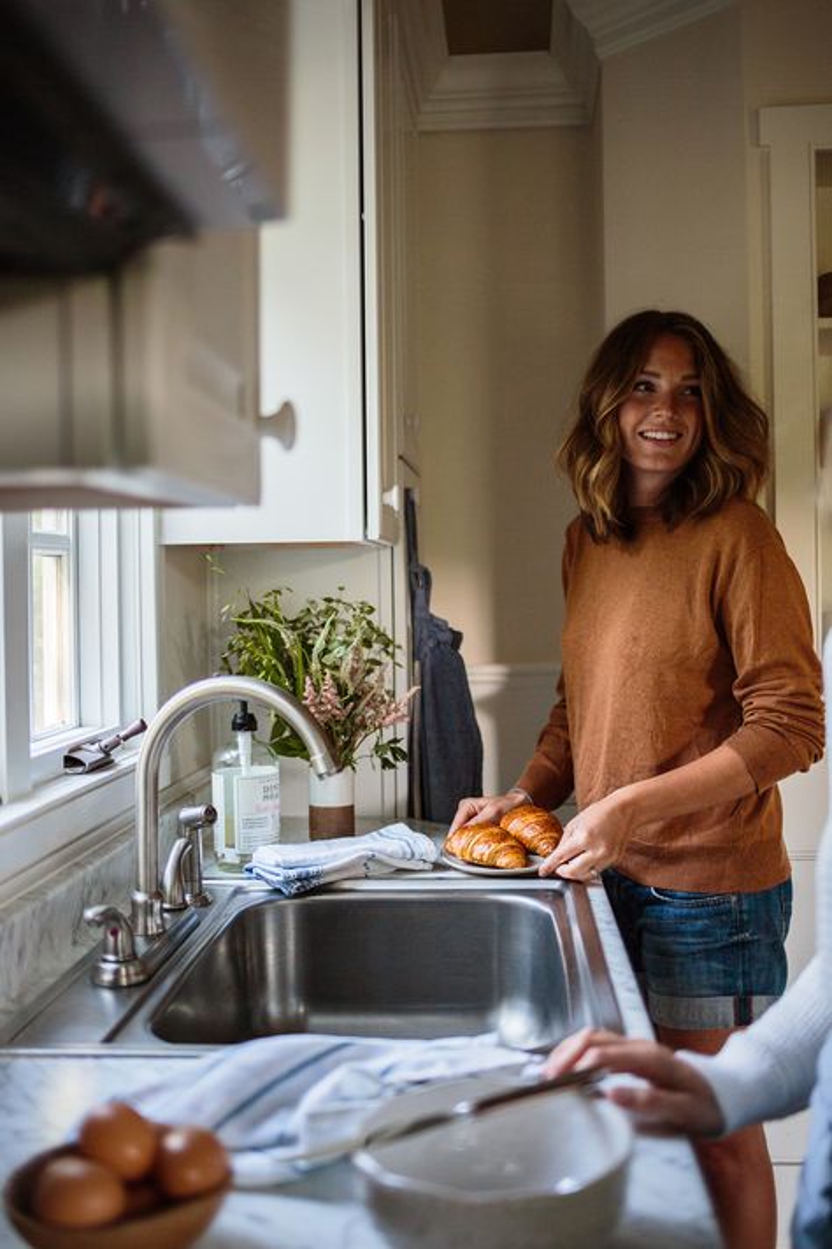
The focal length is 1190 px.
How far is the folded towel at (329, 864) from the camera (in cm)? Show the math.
Endpoints: (247, 875), (434, 843)
Actual size ≈ 26.1 cm
Apparent size = √((434 − 247)² + (875 − 843)²) = 190 px
Distance = focal length × actual size / apparent size = 1190 × 26.1 / 190 = 163.5 cm
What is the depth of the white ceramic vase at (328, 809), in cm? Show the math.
Endpoints: (336, 772), (337, 838)
Actual size ≈ 10.6 cm
Apparent size = √((337 − 336)² + (838 − 772)²) = 66 px
Distance = focal length × actual size / apparent size = 1190 × 10.6 / 66 = 191.1 cm
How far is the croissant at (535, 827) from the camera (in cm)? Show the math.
Endpoints: (507, 811), (551, 852)
Actual size ≈ 8.7 cm
Apparent size = √((551 − 507)² + (852 − 811)²) = 60 px
Distance = focal length × actual size / apparent size = 1190 × 8.7 / 60 = 172.6 cm
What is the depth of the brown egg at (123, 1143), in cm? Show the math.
Endpoints: (83, 1120), (155, 1163)
Actual size ≈ 4.6 cm
Apparent size = √((155 − 83)² + (1163 − 1120)²) = 84 px
Distance = focal length × actual size / apparent size = 1190 × 4.6 / 84 = 65.2 cm
